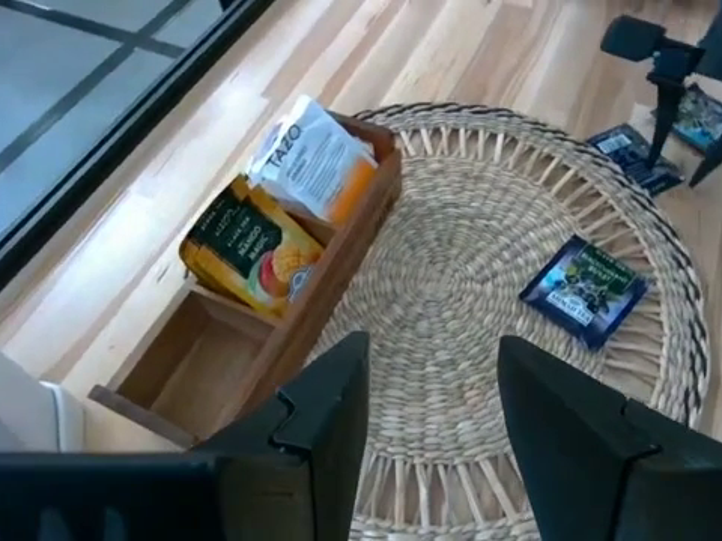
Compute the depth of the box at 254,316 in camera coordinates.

0.297 meters.

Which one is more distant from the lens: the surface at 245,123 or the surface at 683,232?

The surface at 245,123.

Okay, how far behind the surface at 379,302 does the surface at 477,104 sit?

0.118 meters.

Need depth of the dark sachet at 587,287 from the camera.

0.325 meters.

